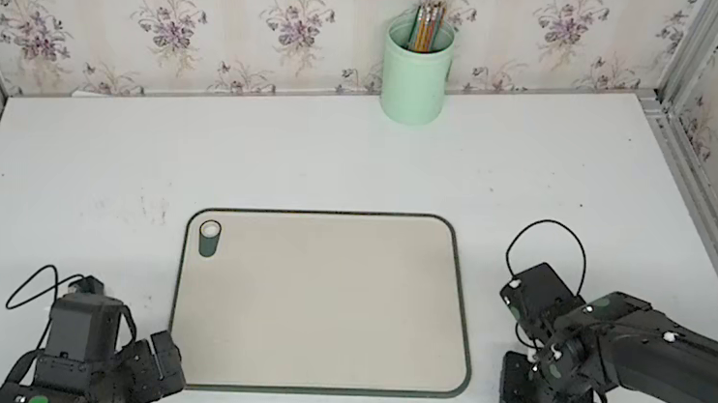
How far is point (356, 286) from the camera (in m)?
0.98
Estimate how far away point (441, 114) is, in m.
1.21
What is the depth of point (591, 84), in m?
1.27
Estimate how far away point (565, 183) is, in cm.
111.0
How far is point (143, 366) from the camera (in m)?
0.74
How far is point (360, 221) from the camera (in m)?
1.06
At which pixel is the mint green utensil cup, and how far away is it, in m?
(414, 82), 1.140 m
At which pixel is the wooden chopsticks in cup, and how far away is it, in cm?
(428, 17), 110.6 cm
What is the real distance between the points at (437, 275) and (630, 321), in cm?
38.2
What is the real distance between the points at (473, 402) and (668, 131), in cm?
63.1
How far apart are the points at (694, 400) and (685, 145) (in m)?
0.80
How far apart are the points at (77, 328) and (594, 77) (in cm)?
100.4
